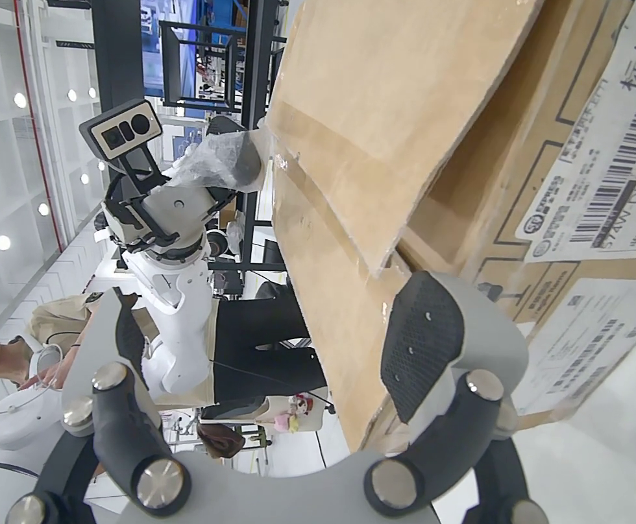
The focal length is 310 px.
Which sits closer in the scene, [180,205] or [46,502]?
[46,502]

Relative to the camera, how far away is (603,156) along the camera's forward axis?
0.099 metres

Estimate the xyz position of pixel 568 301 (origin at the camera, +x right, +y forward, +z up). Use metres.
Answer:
(0.110, 0.140, -0.018)

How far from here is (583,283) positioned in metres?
0.135

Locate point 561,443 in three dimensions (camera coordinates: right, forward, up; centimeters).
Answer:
(17.6, 22.9, -13.2)

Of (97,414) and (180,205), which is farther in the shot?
(180,205)

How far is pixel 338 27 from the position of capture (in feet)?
0.586

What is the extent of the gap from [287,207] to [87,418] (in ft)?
0.865

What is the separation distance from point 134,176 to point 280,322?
0.728m

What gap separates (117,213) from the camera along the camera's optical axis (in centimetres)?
22.7

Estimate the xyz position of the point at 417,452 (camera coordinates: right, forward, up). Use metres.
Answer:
(0.020, 0.065, -0.039)

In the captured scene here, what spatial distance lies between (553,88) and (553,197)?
36mm

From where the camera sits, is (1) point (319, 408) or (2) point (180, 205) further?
(1) point (319, 408)

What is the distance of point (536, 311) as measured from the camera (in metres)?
0.137

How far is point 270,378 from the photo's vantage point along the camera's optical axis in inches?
35.45

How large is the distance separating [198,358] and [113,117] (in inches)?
15.65

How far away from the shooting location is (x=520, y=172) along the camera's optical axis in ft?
0.308

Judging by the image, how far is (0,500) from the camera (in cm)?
32.8

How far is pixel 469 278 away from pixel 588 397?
0.598 feet

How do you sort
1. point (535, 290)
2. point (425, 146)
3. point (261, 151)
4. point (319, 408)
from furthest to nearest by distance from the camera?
point (319, 408), point (261, 151), point (535, 290), point (425, 146)

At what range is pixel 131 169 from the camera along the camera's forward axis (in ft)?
0.968

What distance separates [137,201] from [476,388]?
0.877 feet

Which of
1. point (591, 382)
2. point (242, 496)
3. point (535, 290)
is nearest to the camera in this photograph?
point (242, 496)
